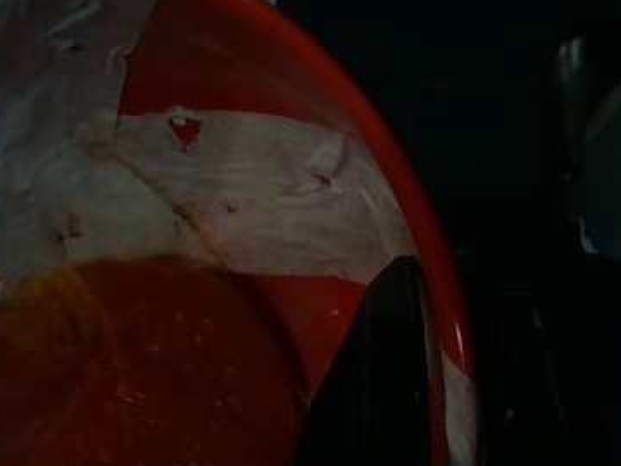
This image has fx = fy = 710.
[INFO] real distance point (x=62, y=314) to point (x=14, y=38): 5.1 centimetres
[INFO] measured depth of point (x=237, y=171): 13.1 centimetres
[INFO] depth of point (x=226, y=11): 8.5 centimetres
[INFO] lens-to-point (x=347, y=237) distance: 12.7 centimetres
